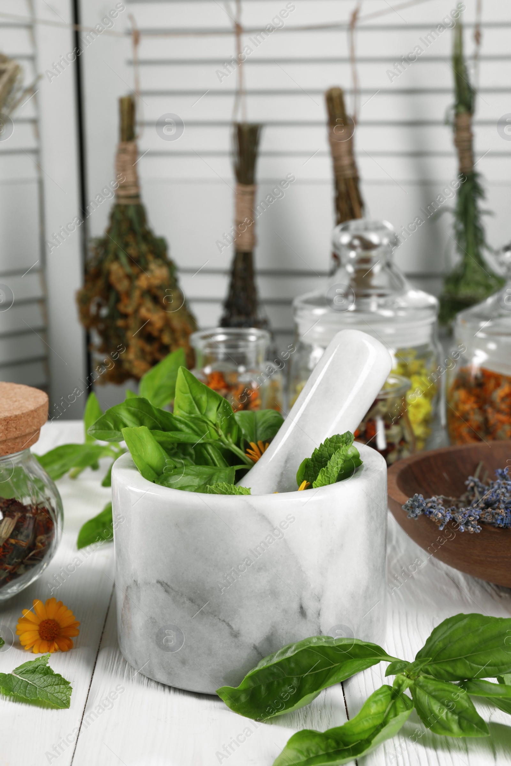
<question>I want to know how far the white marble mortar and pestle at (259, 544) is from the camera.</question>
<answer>Approximately 43.2 centimeters</answer>
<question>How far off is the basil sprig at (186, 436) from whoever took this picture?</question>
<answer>Approximately 48.6 centimeters</answer>
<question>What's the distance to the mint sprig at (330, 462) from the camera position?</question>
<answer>Approximately 45.4 centimeters</answer>
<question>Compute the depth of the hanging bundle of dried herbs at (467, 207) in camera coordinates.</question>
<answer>Approximately 103.2 centimeters</answer>
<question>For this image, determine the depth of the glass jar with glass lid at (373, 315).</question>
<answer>Approximately 69.3 centimeters</answer>
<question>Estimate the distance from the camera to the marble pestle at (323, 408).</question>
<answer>Approximately 49.6 centimeters</answer>
